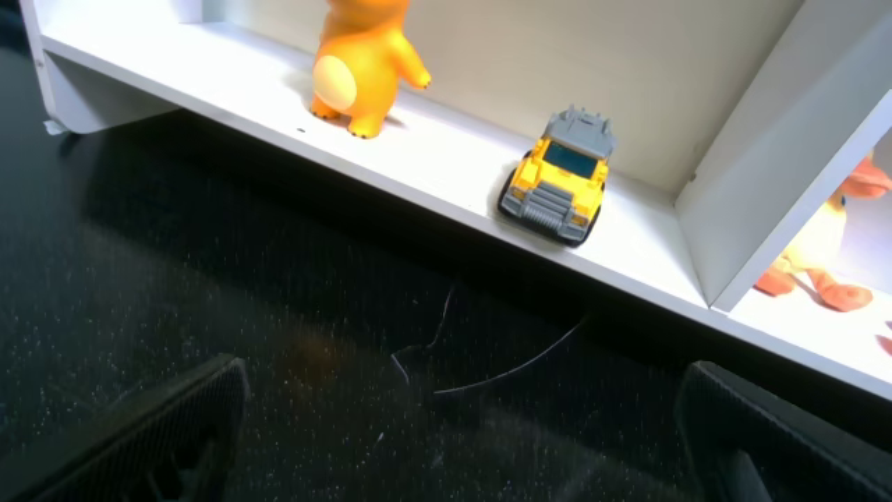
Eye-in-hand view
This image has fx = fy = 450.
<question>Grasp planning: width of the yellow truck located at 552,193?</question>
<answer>about 5.3 cm</answer>
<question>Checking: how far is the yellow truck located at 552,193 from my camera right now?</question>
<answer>about 27.6 cm</answer>
